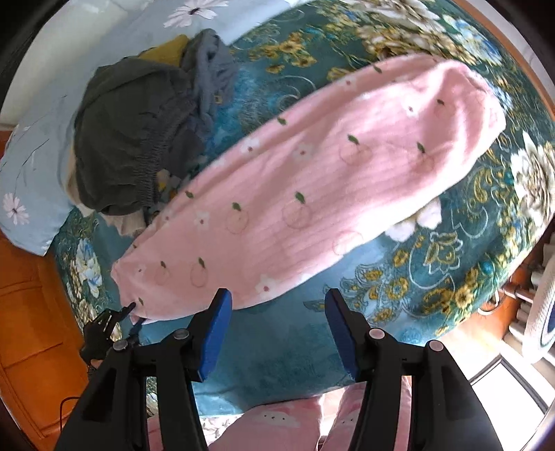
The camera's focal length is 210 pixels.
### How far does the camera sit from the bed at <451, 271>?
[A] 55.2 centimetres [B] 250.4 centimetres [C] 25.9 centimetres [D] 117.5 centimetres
[C] 25.9 centimetres

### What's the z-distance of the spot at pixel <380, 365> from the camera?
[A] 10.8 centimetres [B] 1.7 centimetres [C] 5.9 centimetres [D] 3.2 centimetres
[C] 5.9 centimetres

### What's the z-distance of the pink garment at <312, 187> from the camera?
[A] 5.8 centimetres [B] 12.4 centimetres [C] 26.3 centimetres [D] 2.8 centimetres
[C] 26.3 centimetres

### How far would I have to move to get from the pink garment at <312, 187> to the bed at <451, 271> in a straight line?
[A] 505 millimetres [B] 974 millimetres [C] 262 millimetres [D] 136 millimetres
[C] 262 millimetres

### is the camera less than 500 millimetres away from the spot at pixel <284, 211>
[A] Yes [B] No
[A] Yes

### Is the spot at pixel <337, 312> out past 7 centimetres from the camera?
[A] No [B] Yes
[B] Yes

